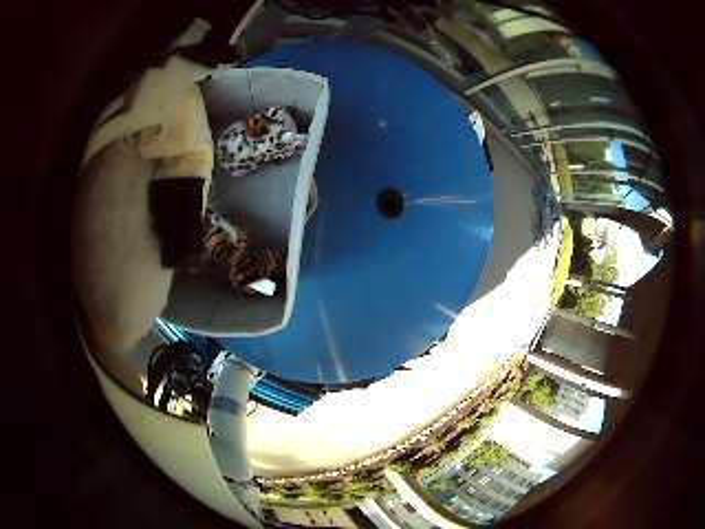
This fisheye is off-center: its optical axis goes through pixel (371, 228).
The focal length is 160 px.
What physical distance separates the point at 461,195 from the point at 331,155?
1.398ft

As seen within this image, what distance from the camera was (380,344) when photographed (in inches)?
17.59

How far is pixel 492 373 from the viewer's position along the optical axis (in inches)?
130.27

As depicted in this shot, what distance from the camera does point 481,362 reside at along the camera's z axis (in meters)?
2.875

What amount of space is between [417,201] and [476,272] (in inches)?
16.53

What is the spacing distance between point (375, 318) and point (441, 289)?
24.7cm

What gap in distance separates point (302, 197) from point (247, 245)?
14.4 centimetres

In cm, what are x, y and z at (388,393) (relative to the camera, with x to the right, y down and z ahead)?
(25.8, 197.7, 173.1)

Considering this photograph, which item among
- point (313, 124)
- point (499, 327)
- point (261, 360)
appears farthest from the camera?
point (499, 327)

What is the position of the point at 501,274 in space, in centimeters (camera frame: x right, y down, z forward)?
(223.2, 50.3, 233.5)

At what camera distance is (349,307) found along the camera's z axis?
1.273 feet

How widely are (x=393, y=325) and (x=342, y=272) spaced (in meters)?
0.230

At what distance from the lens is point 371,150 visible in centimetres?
35.6

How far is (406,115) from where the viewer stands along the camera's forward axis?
1.240 feet

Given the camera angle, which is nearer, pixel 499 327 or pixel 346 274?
pixel 346 274

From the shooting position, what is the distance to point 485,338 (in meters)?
2.625

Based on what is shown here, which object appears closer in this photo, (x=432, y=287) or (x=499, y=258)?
(x=432, y=287)

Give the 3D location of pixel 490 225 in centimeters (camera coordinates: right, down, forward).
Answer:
(50.6, -7.8, 60.0)

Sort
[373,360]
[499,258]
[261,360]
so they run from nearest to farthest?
[261,360] → [373,360] → [499,258]

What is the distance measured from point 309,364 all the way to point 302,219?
40.4 cm

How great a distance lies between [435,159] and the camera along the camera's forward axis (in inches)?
17.11

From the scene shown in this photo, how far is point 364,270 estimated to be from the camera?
0.391 meters

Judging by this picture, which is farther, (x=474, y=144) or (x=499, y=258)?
(x=499, y=258)
